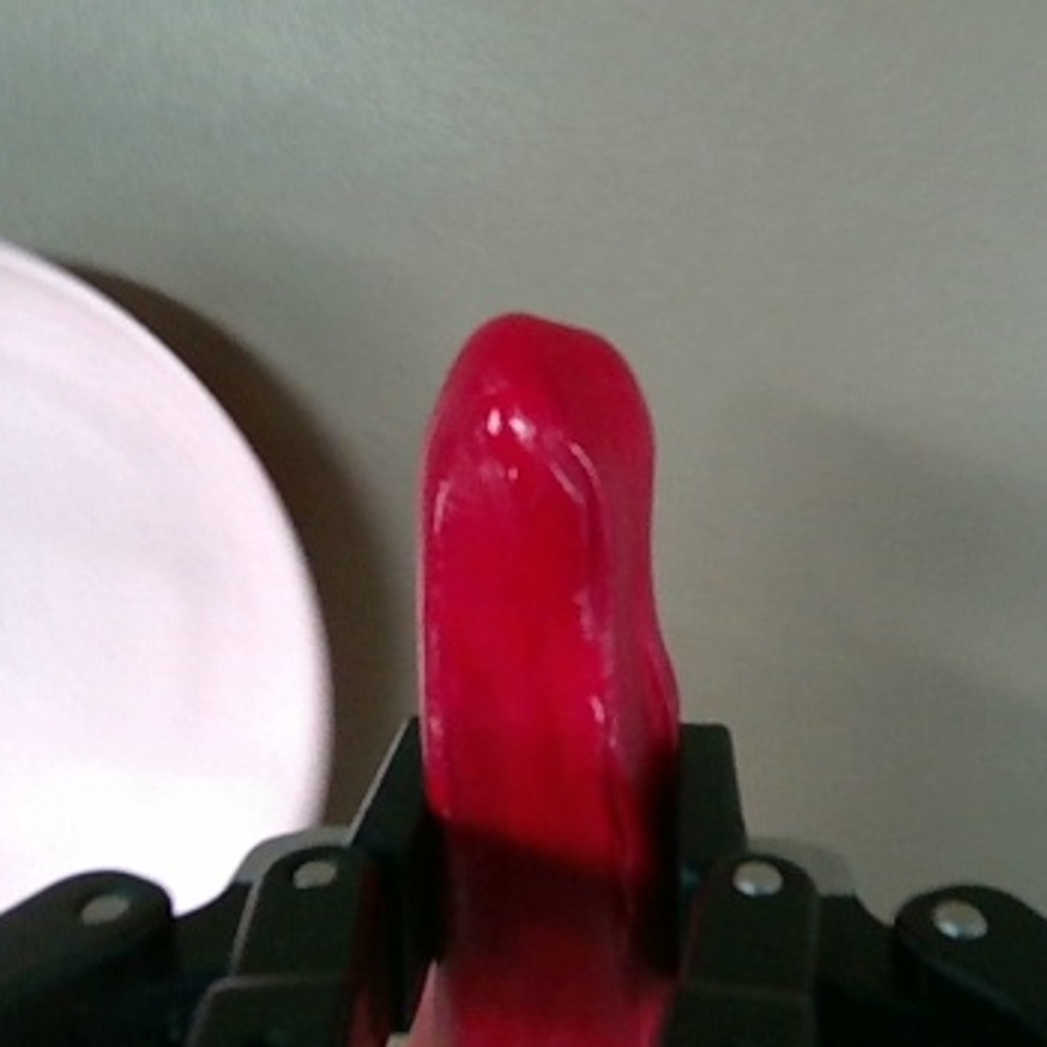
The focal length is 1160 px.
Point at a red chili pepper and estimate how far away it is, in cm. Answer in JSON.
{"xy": [551, 719], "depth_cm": 12.3}
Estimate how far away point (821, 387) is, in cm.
25.3
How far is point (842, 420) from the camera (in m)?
0.25
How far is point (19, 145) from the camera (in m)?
0.26
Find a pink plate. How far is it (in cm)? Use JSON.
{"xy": [1, 629], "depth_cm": 27.3}
